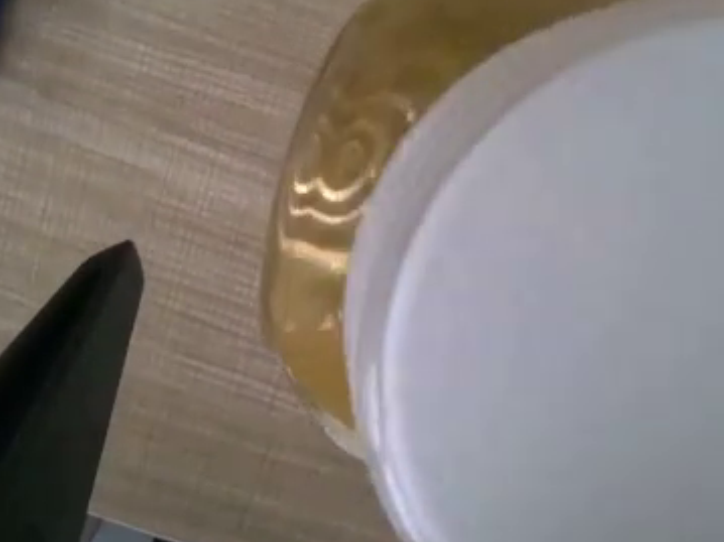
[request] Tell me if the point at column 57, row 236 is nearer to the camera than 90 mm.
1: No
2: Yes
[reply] 1
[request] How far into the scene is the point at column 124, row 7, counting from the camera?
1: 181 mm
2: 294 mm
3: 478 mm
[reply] 1
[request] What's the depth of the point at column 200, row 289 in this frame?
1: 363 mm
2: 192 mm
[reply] 2
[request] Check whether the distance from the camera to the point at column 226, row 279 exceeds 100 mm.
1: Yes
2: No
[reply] 1
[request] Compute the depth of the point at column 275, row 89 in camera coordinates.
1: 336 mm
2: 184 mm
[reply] 2
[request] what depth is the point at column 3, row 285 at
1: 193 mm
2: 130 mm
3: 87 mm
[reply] 1
